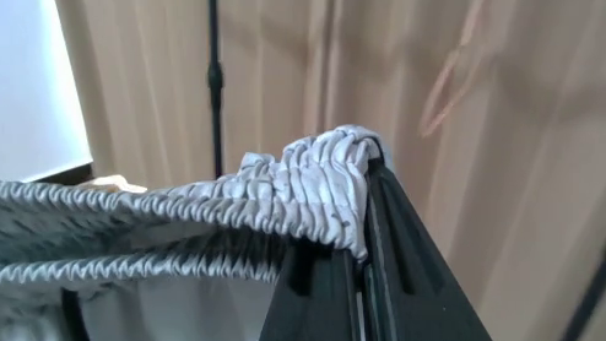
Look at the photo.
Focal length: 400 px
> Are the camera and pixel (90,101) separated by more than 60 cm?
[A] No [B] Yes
B
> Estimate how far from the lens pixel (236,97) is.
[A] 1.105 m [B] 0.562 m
A
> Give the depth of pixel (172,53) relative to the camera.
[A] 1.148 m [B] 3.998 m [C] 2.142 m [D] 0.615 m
A
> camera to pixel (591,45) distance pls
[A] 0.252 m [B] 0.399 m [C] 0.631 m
C
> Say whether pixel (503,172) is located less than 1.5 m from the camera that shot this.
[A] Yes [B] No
A
